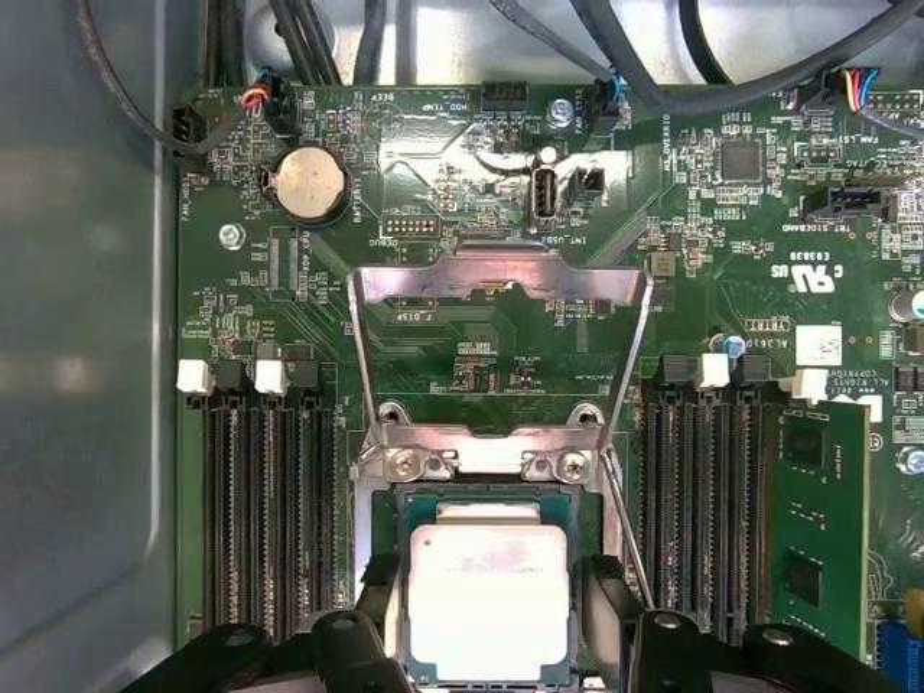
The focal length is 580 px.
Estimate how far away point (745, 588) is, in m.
0.16
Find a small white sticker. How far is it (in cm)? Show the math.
Pixel: (819, 342)
Endpoints: (796, 346), (840, 346)
Apparent size = 840 − 796 = 44 px
Physical size ≈ 1.3 cm
Depth = focal length × physical size ÷ apparent size = 580 × 1.3 ÷ 44 = 17.1 cm
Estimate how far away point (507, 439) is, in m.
0.16
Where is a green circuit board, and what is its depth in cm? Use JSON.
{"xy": [695, 201], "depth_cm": 16.3}
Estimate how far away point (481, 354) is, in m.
0.16
